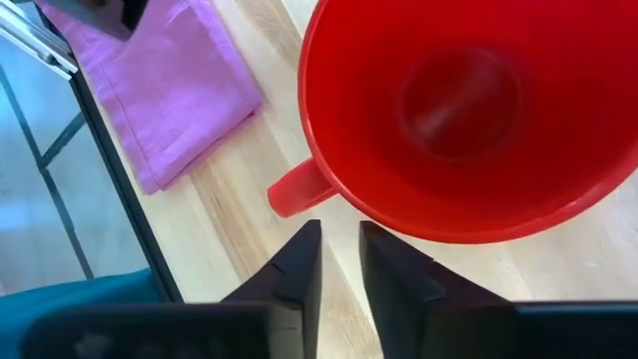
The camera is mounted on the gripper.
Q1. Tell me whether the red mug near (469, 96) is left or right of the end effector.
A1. right

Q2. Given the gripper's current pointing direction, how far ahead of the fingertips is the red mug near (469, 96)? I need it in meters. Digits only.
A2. 0.060

